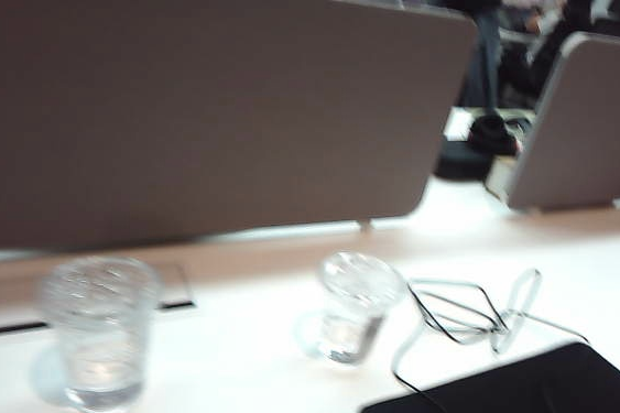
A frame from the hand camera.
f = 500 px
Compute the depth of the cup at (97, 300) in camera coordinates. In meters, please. 0.411 meters
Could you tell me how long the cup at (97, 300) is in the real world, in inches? 5.5 inches
